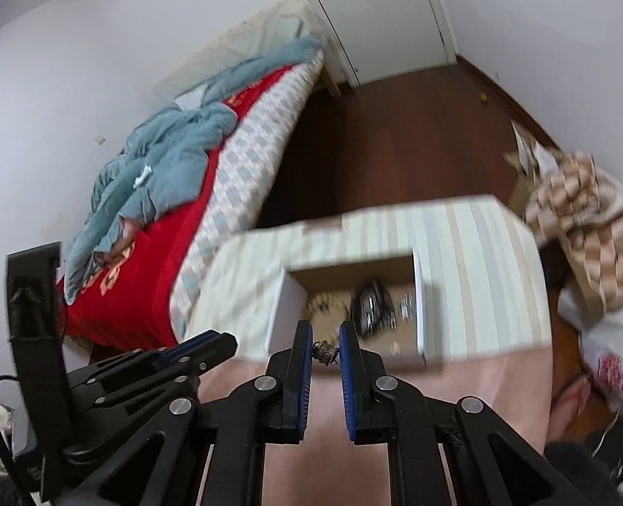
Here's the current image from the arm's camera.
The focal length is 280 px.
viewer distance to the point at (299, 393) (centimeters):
7.4
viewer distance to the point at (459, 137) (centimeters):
116.0
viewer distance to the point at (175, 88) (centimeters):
201.7
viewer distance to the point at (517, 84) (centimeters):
91.1
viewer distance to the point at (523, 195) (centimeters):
62.8
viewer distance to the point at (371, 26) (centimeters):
157.0
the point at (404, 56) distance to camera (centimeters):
173.9
